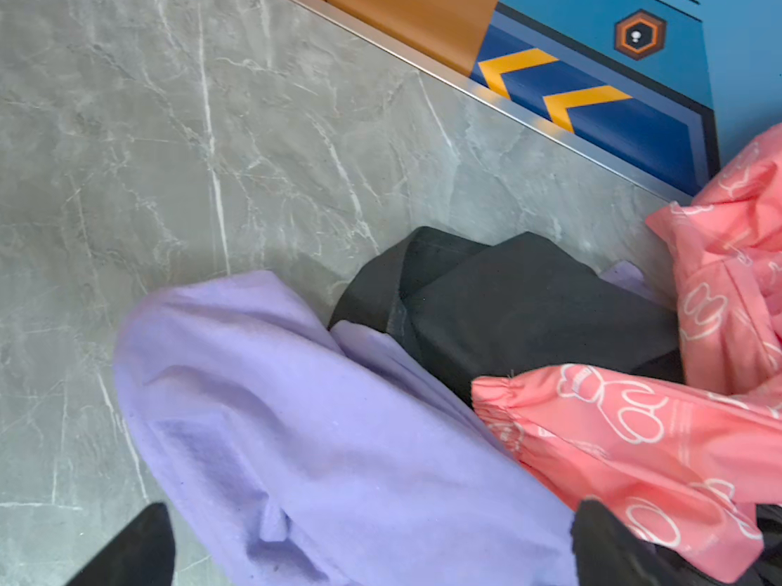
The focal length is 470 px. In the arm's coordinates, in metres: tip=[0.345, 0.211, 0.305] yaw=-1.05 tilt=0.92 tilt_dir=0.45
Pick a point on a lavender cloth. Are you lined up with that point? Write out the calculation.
Lavender cloth: pixel (354, 498)
Where the gripper would land if it went straight down: (337, 506)
Error right in the image ≈ 0.010 m
Error up in the image ≈ 0.003 m
Image right, in the arm's axes = (cos(yaw), sin(yaw)) = (cos(-1.05), sin(-1.05)) = (0.498, -0.867)
Image up, in the arm's axes = (-sin(yaw), cos(yaw)) = (0.867, 0.498)
Move = error right × image right + error up × image up = 0.010 × (0.498, -0.867) + 0.003 × (0.867, 0.498) = (0.008, -0.007) m
Goal = tip + move = (0.345, 0.211) + (0.008, -0.007) = (0.353, 0.204) m
Distance to move = √(0.008² + (-0.007)²) = 0.011 m
Lined up (within 0.02 m)? 0.011 < 0.02, so yes
